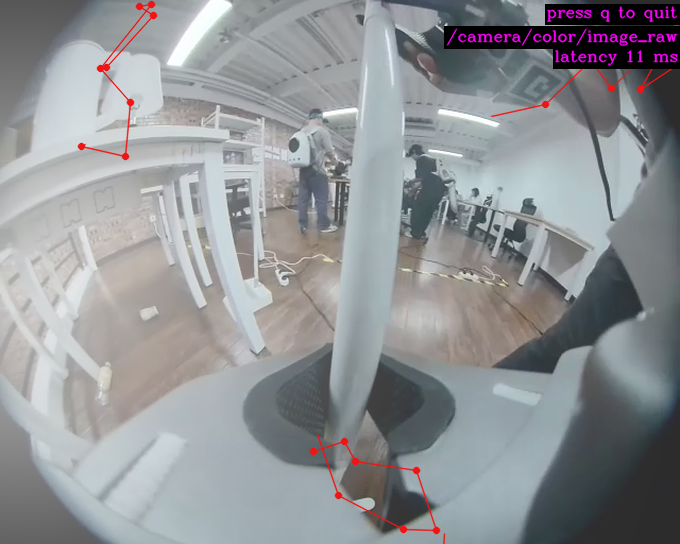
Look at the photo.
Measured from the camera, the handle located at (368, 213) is 0.06 m away.
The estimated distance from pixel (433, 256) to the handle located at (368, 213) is 1.94 m.
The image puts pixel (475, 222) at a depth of 3.15 m.
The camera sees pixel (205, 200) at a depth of 0.31 m.
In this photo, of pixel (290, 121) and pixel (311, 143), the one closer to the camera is pixel (311, 143).
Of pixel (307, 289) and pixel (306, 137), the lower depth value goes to pixel (307, 289).
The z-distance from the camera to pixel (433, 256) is 1.68 m.
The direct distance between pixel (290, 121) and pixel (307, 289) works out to 4.83 m.
